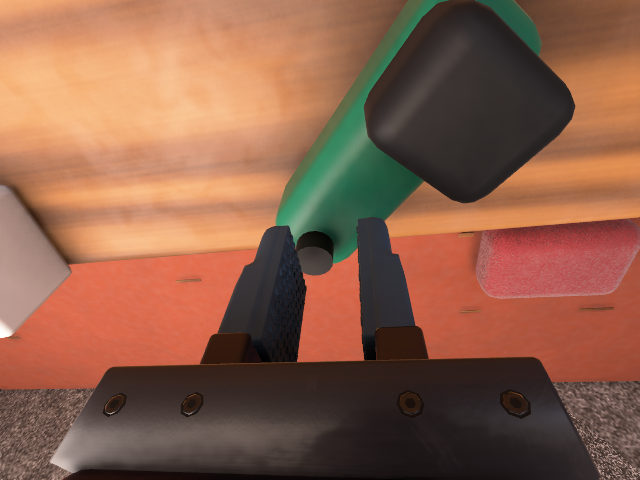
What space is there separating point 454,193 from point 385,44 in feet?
0.236

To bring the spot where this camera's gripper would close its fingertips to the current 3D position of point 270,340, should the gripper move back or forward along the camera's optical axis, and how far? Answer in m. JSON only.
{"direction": "back", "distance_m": 0.044}

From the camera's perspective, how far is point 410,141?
0.301 ft

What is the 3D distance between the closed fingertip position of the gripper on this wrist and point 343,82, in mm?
98

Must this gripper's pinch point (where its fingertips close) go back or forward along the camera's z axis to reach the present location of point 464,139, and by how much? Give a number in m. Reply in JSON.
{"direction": "back", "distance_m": 0.041}

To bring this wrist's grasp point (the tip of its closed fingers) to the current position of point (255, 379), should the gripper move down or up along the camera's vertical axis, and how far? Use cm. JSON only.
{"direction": "down", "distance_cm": 2.2}

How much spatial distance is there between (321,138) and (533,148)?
0.306 feet

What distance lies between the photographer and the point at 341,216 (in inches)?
5.99

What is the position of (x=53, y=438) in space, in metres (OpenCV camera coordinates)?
(-1.736, 1.293, 2.004)

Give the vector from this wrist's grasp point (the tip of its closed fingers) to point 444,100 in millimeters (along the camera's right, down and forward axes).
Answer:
(30, -45, -47)

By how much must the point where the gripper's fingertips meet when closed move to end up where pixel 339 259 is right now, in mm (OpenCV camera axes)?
(7, 4, 42)

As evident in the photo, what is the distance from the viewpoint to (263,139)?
0.613 ft

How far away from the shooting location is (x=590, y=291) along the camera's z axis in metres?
1.065

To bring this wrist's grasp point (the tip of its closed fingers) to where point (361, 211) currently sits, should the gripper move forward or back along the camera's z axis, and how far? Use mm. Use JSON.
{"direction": "forward", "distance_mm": 19}

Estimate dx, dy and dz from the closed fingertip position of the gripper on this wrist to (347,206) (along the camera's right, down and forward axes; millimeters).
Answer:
(9, -23, 17)

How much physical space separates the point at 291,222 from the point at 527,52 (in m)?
0.112

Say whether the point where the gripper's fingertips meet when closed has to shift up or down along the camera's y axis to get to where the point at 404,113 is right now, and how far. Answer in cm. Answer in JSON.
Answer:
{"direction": "up", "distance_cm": 4.3}

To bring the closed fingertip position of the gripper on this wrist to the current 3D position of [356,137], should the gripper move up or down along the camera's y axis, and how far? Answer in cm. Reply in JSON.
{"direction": "up", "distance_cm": 5.0}

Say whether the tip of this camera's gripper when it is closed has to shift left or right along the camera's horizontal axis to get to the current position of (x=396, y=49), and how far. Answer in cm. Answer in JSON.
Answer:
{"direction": "right", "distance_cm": 2.4}

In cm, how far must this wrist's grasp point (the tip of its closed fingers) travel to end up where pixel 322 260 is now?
2.4
